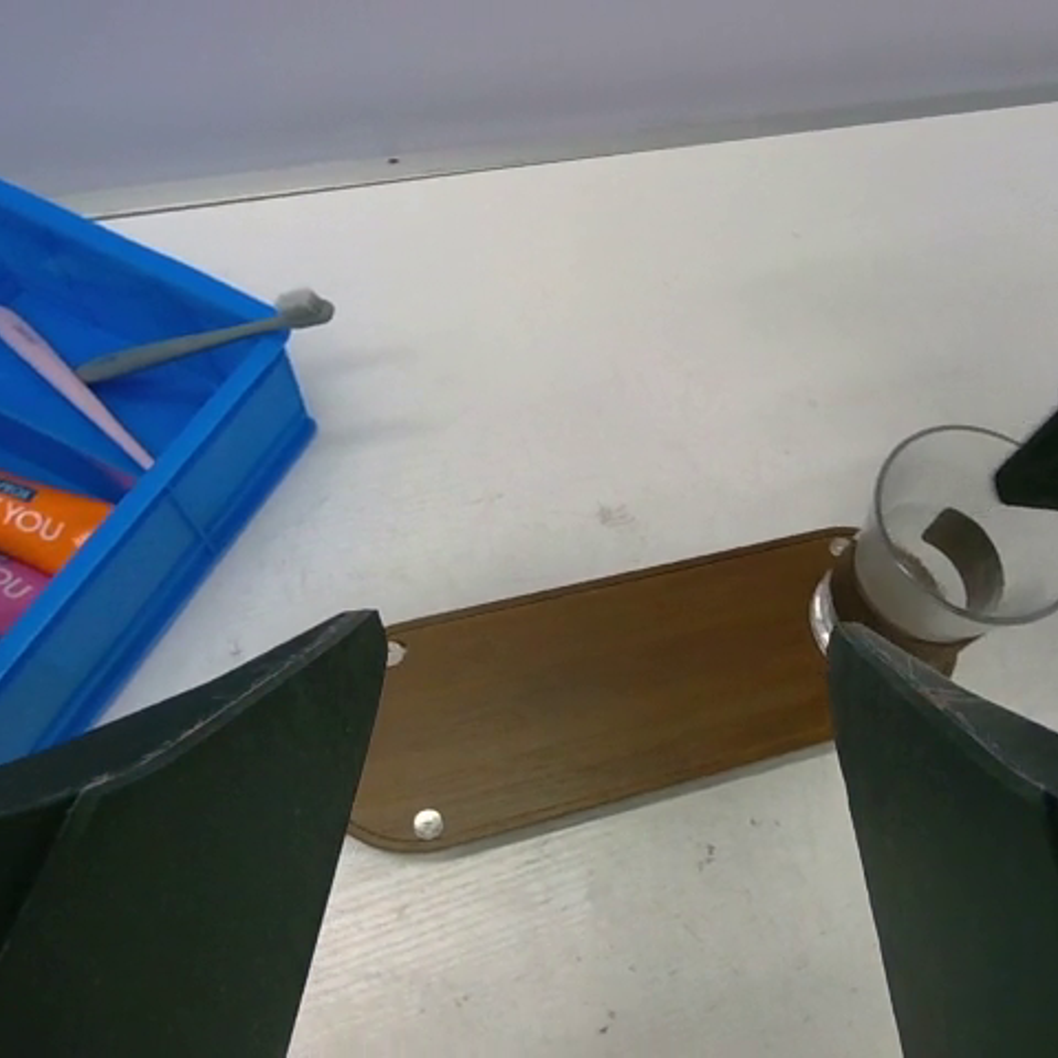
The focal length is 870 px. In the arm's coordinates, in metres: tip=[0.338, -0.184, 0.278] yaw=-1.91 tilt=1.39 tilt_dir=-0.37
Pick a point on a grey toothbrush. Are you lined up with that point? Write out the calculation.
Grey toothbrush: pixel (206, 336)
Going straight down, the gripper lands at: (540, 862)
Error right in the picture ≈ -0.169 m
Error up in the picture ≈ 0.213 m
Picture right, in the arm's axes = (cos(yaw), sin(yaw)) = (cos(-1.91), sin(-1.91)) = (-0.333, -0.943)
Picture up, in the arm's axes = (-sin(yaw), cos(yaw)) = (0.943, -0.333)
Move = error right · picture right + error up · picture up = -0.169 · (-0.333, -0.943) + 0.213 · (0.943, -0.333) = (0.257, 0.088) m
New position = tip + move = (0.338, -0.184) + (0.257, 0.088) = (0.595, -0.096) m
Length of the move = √(0.257² + 0.088²) = 0.272 m
Lined up (within 0.02 m)? 0.272 ≥ 0.02, so no
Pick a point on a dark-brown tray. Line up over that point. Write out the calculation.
Dark-brown tray: pixel (616, 702)
Going straight down, the gripper lands at: (540, 862)
Error right in the picture ≈ 0.029 m
Error up in the picture ≈ 0.065 m
Picture right, in the arm's axes = (cos(yaw), sin(yaw)) = (cos(-1.91), sin(-1.91)) = (-0.333, -0.943)
Picture up, in the arm's axes = (-sin(yaw), cos(yaw)) = (0.943, -0.333)
Move = error right · picture right + error up · picture up = 0.029 · (-0.333, -0.943) + 0.065 · (0.943, -0.333) = (0.052, -0.049) m
New position = tip + move = (0.338, -0.184) + (0.052, -0.049) = (0.390, -0.233) m
Length of the move = √(0.052² + (-0.049)²) = 0.071 m
Lined up before moving (within 0.02 m)? 0.071 ≥ 0.02, so no
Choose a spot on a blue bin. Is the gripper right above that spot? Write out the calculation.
Blue bin: pixel (175, 541)
Going straight down, the gripper lands at: (540, 862)
Error right in the picture ≈ -0.171 m
Error up in the picture ≈ 0.124 m
Picture right, in the arm's axes = (cos(yaw), sin(yaw)) = (cos(-1.91), sin(-1.91)) = (-0.333, -0.943)
Picture up, in the arm's axes = (-sin(yaw), cos(yaw)) = (0.943, -0.333)
Move = error right · picture right + error up · picture up = -0.171 · (-0.333, -0.943) + 0.124 · (0.943, -0.333) = (0.174, 0.120) m
New position = tip + move = (0.338, -0.184) + (0.174, 0.120) = (0.512, -0.064) m
Length of the move = √(0.174² + 0.120²) = 0.211 m
Lined up (within 0.02 m)? 0.211 ≥ 0.02, so no
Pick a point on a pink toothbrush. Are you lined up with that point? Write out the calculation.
Pink toothbrush: pixel (62, 382)
Going straight down, the gripper lands at: (540, 862)
Error right in the picture ≈ -0.255 m
Error up in the picture ≈ 0.217 m
Picture right, in the arm's axes = (cos(yaw), sin(yaw)) = (cos(-1.91), sin(-1.91)) = (-0.333, -0.943)
Picture up, in the arm's axes = (-sin(yaw), cos(yaw)) = (0.943, -0.333)
Move = error right · picture right + error up · picture up = -0.255 · (-0.333, -0.943) + 0.217 · (0.943, -0.333) = (0.290, 0.168) m
New position = tip + move = (0.338, -0.184) + (0.290, 0.168) = (0.628, -0.016) m
Length of the move = √(0.290² + 0.168²) = 0.335 m
Lined up (within 0.02 m)? 0.335 ≥ 0.02, so no
